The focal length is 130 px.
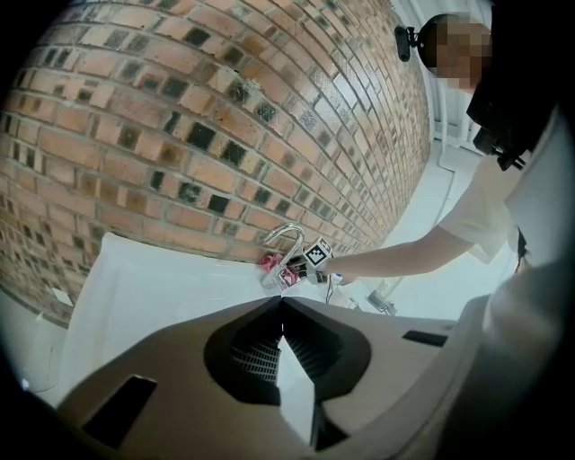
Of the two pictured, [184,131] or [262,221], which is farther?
[262,221]

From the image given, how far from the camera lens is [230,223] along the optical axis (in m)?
0.352

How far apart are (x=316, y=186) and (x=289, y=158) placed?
0.141m

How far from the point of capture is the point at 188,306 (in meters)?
0.258

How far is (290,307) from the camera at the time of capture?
9.0cm

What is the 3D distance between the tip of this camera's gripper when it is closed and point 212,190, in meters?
0.285

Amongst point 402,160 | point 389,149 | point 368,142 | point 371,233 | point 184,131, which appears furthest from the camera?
point 371,233

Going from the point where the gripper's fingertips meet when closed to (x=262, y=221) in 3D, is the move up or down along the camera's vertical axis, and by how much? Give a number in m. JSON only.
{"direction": "up", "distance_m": 0.071}

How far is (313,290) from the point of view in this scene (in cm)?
63.0

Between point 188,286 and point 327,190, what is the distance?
528 millimetres

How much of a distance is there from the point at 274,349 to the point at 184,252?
360 mm

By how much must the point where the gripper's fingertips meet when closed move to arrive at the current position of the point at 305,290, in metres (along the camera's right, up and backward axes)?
(0.082, -0.242, -0.483)

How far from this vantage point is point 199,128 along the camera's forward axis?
0.206 m

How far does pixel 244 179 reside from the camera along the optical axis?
0.311 metres

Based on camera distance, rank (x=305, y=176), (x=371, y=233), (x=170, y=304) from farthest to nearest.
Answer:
1. (x=371, y=233)
2. (x=305, y=176)
3. (x=170, y=304)

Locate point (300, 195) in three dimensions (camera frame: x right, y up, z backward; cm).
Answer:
(4.7, 10.1, -42.0)

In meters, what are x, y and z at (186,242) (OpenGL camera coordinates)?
(-0.263, -0.039, -0.312)

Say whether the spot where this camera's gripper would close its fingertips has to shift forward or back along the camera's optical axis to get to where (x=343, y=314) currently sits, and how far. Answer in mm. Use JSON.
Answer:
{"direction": "back", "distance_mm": 40}

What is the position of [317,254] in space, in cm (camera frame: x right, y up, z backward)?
(10.8, -9.3, -44.6)

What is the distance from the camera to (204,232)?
326mm

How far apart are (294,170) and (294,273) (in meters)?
0.355

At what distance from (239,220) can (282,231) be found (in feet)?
0.412

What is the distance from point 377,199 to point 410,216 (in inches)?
35.72

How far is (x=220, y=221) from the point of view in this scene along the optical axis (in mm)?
335

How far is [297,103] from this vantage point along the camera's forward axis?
0.867ft

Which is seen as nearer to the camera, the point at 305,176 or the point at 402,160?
the point at 305,176

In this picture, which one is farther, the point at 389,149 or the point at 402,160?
the point at 402,160
